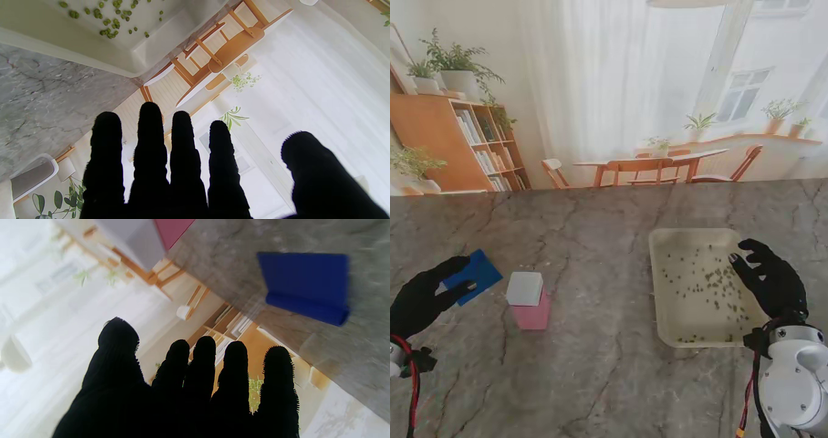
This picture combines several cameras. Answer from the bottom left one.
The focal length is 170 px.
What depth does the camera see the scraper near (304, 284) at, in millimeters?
220 mm
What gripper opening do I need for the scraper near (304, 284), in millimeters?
108 mm
